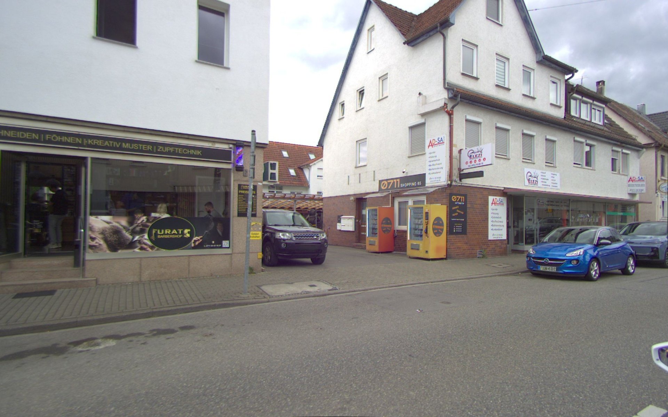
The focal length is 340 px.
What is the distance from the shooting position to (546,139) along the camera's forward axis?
1648 centimetres

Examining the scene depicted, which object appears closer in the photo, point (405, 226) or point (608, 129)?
point (405, 226)

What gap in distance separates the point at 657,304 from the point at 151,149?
10.4 meters

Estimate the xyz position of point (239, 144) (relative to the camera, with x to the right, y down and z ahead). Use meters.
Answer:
(-2.41, -1.59, 8.47)

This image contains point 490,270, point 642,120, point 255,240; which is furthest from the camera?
point 642,120

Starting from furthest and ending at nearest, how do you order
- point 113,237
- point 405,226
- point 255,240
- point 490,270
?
point 405,226, point 490,270, point 255,240, point 113,237

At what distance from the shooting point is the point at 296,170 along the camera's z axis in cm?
4180

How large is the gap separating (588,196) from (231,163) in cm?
1909

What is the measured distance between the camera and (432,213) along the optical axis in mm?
12396

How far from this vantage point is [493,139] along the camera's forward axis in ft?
47.2

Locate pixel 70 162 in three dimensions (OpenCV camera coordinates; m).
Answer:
(-8.49, -1.48, 10.94)

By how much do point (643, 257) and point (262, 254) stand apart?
13329mm

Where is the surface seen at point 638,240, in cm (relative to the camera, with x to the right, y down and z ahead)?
(1084, 101, 1229)

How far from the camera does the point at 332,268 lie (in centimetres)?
958

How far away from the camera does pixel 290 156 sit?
4324cm

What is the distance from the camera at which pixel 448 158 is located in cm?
1271

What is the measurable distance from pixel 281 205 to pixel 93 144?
957 inches

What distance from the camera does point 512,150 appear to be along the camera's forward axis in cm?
1490

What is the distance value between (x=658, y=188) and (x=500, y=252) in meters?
17.4

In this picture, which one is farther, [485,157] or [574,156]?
[574,156]

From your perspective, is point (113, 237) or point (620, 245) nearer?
point (113, 237)

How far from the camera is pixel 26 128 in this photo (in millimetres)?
6602

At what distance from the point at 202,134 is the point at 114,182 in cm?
529
